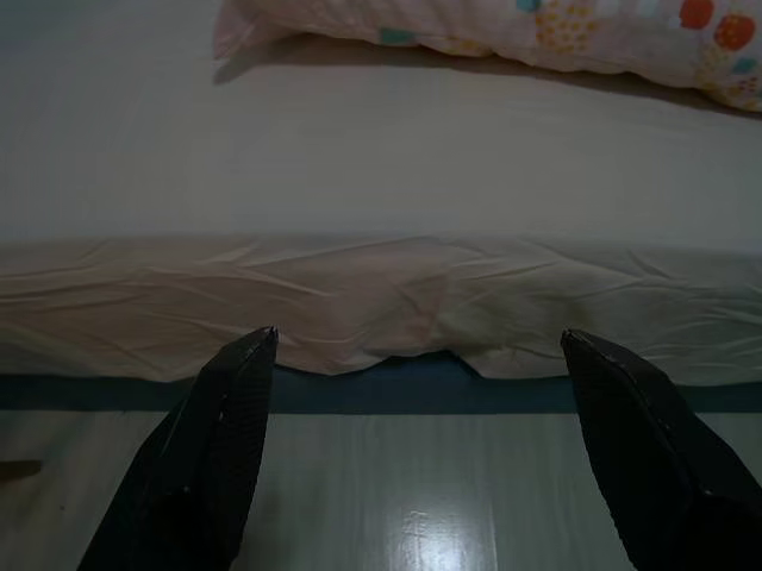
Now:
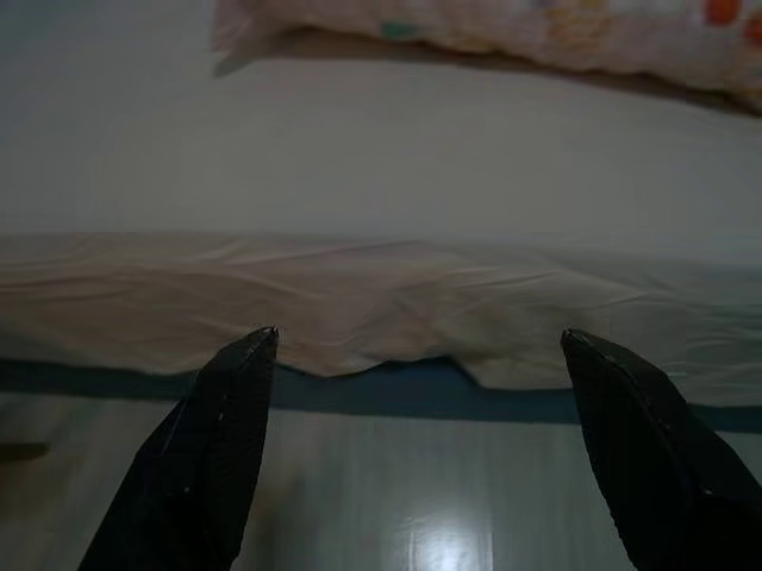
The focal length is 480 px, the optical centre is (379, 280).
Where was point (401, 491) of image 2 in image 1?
[404, 487]
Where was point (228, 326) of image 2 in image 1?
[236, 328]
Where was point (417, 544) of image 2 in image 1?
[421, 537]
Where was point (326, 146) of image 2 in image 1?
[332, 148]
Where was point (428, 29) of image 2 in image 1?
[424, 34]
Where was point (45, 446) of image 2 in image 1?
[39, 464]
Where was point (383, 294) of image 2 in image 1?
[393, 289]
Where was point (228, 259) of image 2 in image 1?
[240, 261]
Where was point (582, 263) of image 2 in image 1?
[581, 252]
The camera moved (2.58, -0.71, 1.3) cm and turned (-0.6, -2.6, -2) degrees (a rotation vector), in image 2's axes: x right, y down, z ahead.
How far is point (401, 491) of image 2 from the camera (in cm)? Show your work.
Match in image 1: (404, 487)
Lens distortion: small
Without the rotation = (404, 487) rotated by (0.6, 2.6, 2) degrees = (419, 483)
Disparity in x = 419 − 401 = 18 px
Pixels from centre = 419 − 379 = 40 px
Depth = (focal length × move right − pixels from centre × move ahead) ÷ disparity = (480 × 2.58 − 40 × 1.3) ÷ 18 = (1238.4 − 52) ÷ 18 = 1186.4 ÷ 18 = 65.9 cm
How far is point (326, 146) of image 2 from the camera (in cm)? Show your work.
Match in image 1: (332, 148)
Lens distortion: small
Without the rotation = (332, 148) rotated by (0.6, 2.6, 2) degrees = (359, 142)
Disparity in x = 359 − 326 = 33 px
Pixels from centre = 359 − 379 = -20 px
Depth = (focal length × move right − pixels from centre × move ahead) ÷ disparity = (480 × 2.58 − (-20) × 1.3) ÷ 33 = (1238.4 − (-26)) ÷ 33 = 1264.4 ÷ 33 = 38.3 cm
